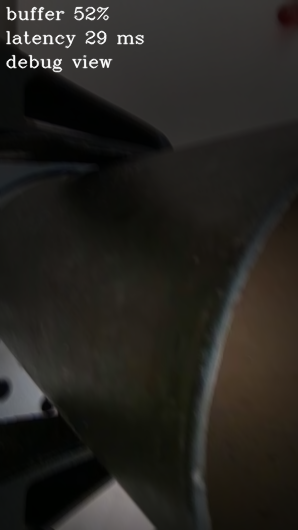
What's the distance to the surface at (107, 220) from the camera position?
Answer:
97 millimeters.
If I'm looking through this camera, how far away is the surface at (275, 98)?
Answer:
121 millimeters.
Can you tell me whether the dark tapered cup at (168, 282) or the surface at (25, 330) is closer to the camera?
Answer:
The dark tapered cup at (168, 282).
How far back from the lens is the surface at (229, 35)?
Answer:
121 millimeters.
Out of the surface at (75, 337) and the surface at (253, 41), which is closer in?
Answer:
The surface at (75, 337).
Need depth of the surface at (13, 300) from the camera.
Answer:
135 millimeters.
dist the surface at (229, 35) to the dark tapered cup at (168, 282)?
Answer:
85 millimeters.
